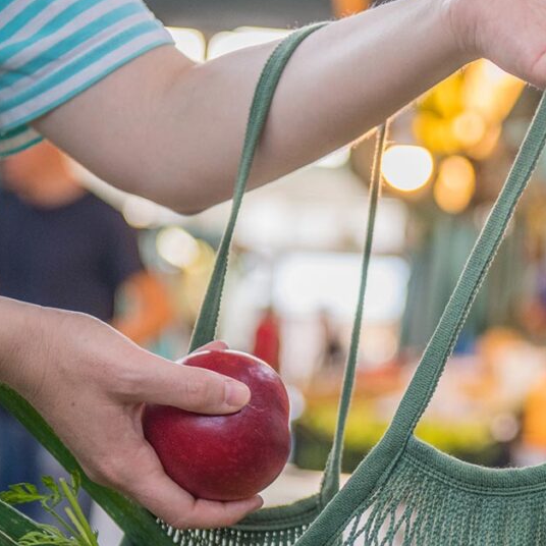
**Question:** What's the depth of the red apple in this frame? [cm]
**Answer:** around 100.5 cm

**Question:** How far into the scene is pixel (460, 43), counting from the camera? [cm]
**Answer:** around 103.5 cm

**Question:** How far is the red apple at (225, 437) from pixel (333, 132)? [cm]
**Answer:** around 21.9 cm

**Question:** In this picture, how far from the camera is pixel (210, 393)? [cm]
**Answer:** around 98.3 cm

**Question:** Please tell me the depth of pixel (333, 132) as seen from the camera. [cm]
**Answer:** around 112.1 cm

**Question:** Please tell me the depth of pixel (359, 72) as seen from the camera. [cm]
**Answer:** around 107.6 cm

**Question:** Please give distance of pixel (359, 72) from pixel (210, 393). [cm]
**Answer:** around 21.8 cm

